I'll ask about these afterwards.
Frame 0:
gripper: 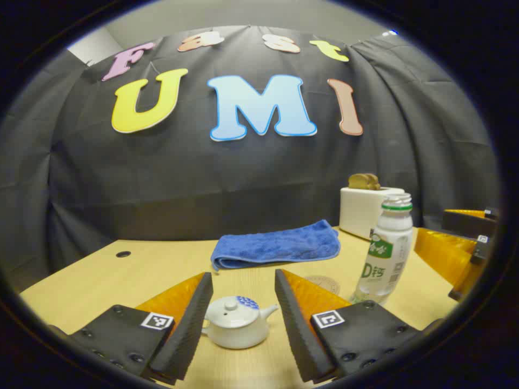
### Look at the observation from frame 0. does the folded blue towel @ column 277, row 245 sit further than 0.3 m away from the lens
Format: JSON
{"result": true}

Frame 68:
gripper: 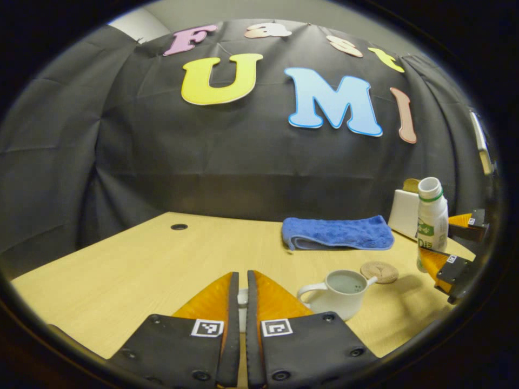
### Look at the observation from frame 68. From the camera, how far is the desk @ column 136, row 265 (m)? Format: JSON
{"result_m": 0.257}

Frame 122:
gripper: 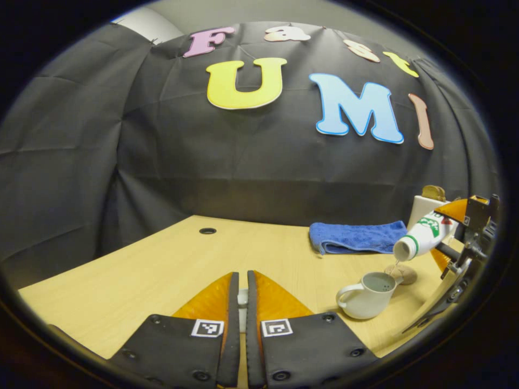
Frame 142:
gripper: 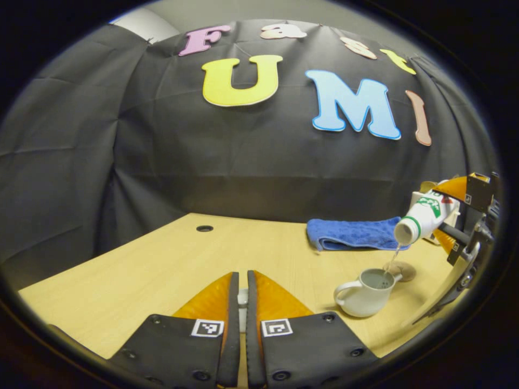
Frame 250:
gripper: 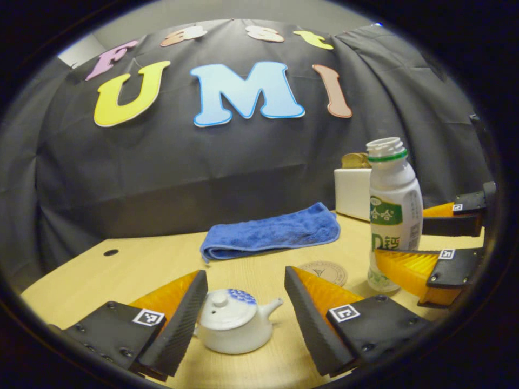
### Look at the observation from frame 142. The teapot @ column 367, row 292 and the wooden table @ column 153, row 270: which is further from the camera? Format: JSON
{"result": "wooden table"}

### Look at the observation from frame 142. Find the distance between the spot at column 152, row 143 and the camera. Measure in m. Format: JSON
{"result_m": 0.605}

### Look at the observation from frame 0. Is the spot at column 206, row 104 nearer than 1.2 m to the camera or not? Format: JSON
{"result": true}

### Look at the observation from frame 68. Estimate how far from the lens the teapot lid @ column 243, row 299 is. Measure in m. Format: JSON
{"result_m": 0.091}

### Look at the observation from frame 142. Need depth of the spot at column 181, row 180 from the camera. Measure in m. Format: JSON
{"result_m": 0.660}

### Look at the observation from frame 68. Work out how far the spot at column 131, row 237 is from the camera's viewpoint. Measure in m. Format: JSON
{"result_m": 0.374}

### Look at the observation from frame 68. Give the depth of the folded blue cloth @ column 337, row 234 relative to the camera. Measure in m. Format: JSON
{"result_m": 0.433}

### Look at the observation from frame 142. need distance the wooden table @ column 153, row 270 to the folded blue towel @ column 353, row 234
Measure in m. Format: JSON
{"result_m": 0.512}

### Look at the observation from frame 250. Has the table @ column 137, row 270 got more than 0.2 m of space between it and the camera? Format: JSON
{"result": true}

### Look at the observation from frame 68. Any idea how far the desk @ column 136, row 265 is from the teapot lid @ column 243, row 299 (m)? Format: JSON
{"result_m": 0.304}

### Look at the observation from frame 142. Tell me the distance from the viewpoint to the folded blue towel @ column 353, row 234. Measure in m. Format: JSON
{"result_m": 0.430}

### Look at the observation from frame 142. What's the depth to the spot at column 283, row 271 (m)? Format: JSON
{"result_m": 0.326}

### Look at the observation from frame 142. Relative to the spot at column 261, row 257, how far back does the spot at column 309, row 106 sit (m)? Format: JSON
{"result_m": 0.172}

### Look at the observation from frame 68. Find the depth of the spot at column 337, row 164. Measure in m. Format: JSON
{"result_m": 0.577}

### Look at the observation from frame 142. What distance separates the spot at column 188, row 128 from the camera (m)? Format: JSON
{"result_m": 0.595}

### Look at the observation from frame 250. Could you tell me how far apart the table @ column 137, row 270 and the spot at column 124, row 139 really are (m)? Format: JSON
{"result_m": 0.502}

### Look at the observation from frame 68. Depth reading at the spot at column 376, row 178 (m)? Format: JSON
{"result_m": 0.558}

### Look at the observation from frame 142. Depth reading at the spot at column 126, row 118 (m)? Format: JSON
{"result_m": 0.551}

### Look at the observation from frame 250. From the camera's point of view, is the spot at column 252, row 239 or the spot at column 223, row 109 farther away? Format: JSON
{"result": "spot at column 223, row 109"}

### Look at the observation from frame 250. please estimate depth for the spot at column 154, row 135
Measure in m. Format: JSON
{"result_m": 0.477}

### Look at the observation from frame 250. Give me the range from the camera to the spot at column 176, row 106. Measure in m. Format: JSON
{"result_m": 0.481}

